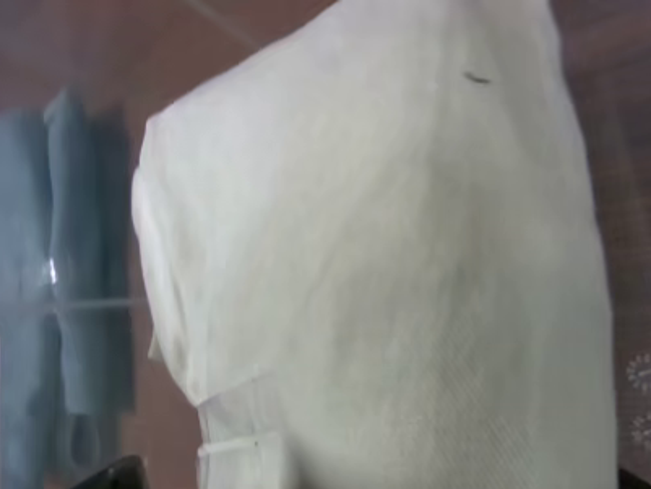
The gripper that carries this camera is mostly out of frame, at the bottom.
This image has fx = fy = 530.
<question>to reach the white garment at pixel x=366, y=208 the gripper should move how much each direction in its frame</question>
<answer>0.002 m to the left, 0.045 m up, 0.022 m forward</answer>
